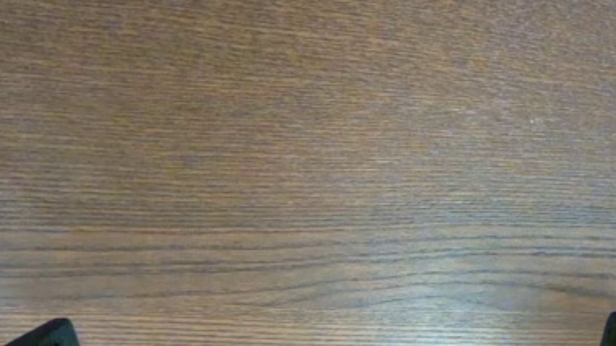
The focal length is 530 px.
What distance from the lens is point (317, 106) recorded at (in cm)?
21.6

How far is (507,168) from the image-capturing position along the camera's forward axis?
0.229 metres

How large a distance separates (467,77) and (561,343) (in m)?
0.142

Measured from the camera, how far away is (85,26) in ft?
0.662

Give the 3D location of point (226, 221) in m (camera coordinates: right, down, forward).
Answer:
(-0.033, 0.020, 0.224)

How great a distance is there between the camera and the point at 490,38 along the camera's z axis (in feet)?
0.705

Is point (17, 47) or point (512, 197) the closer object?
point (17, 47)

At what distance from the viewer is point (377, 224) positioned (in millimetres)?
231

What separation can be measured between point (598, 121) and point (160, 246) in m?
0.199

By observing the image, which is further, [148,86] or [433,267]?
[433,267]

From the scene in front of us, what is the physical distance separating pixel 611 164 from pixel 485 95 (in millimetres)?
72

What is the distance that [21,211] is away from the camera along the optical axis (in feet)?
0.709

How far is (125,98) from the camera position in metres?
0.209

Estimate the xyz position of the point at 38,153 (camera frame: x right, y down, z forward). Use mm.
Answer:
(-104, -8, 211)

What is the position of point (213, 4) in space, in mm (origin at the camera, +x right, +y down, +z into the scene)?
(-36, -65, 203)

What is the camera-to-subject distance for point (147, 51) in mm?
206

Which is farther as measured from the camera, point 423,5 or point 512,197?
point 512,197

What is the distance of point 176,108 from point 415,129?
0.098m

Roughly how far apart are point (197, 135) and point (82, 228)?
6.0 centimetres

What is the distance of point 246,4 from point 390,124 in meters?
0.076

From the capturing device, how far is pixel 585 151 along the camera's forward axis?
231 mm
